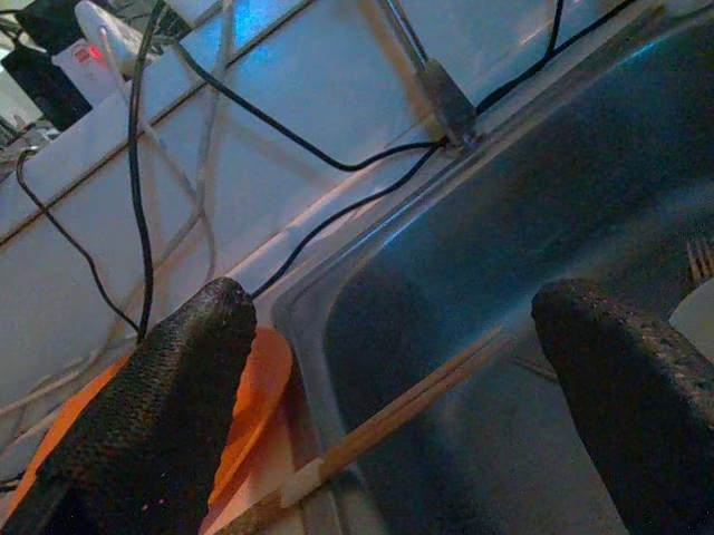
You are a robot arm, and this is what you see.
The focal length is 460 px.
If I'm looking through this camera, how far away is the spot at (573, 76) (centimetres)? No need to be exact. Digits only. 43
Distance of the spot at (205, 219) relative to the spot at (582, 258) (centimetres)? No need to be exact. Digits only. 38
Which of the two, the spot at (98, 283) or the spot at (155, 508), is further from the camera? spot at (98, 283)
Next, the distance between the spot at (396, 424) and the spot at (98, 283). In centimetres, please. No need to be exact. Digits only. 36
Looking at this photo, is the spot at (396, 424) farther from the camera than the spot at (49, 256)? no
